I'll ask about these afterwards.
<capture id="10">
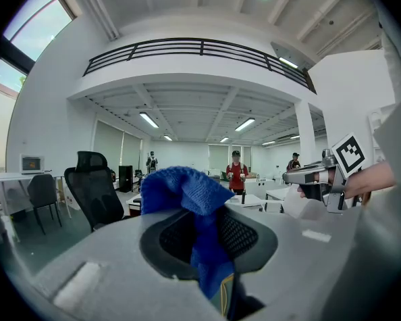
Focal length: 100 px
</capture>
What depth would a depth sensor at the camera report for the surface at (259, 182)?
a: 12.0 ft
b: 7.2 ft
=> a
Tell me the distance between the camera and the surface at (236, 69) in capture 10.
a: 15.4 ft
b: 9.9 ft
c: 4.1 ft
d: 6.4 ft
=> c
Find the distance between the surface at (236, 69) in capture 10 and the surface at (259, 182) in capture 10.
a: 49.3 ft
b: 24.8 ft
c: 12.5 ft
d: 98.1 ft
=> c
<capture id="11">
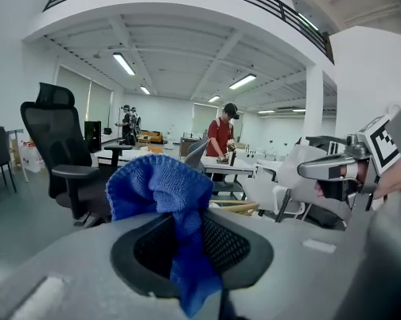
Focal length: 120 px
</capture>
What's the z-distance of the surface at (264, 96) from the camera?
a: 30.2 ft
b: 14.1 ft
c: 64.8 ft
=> b
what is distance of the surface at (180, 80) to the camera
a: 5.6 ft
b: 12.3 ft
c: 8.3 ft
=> b
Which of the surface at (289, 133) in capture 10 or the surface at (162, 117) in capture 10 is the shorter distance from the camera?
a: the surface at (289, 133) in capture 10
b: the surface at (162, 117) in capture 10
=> b
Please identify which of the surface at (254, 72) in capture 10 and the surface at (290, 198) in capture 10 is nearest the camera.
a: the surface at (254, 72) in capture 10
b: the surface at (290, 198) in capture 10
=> b
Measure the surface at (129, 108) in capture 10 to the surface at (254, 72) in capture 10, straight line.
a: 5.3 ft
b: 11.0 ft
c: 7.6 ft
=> b
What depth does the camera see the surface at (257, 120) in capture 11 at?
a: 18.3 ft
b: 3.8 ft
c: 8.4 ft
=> a
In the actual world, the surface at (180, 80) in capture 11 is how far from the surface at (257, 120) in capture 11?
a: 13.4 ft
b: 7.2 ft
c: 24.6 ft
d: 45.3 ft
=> a
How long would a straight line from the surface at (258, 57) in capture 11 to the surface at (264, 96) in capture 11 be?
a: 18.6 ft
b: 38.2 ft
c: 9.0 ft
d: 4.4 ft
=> c
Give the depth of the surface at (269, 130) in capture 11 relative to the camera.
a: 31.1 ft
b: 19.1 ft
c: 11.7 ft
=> b
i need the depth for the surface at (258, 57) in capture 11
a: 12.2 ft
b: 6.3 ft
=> b
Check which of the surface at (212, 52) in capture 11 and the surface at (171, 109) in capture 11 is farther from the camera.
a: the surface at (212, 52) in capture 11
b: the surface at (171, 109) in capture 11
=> b
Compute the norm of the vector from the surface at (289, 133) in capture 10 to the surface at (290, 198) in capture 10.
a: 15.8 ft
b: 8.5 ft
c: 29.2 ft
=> a
